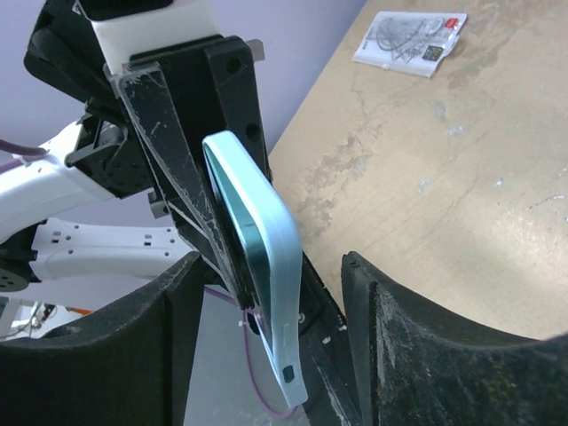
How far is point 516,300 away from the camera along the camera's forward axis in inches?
13.03

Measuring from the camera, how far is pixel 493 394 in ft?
0.168

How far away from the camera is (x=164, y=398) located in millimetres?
94

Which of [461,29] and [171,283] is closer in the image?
[171,283]

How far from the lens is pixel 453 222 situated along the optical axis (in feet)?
1.312

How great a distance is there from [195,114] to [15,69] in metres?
0.527

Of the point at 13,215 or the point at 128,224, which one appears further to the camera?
the point at 128,224

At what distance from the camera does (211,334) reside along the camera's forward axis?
0.687 m

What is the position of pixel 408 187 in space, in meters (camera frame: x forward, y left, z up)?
(0.458, -0.147, 0.030)

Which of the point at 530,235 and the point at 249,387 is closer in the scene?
the point at 530,235

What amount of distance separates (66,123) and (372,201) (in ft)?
1.643

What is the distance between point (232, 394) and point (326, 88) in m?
0.519

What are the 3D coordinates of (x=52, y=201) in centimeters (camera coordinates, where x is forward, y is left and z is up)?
(34.8, 21.3, 1.0)

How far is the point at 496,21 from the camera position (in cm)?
43.3

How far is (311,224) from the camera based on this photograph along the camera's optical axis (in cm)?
57.8

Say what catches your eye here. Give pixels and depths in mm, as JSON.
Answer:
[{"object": "case", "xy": [271, 240], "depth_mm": 122}]

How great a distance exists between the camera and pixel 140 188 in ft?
1.073

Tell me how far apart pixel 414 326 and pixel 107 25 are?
183mm
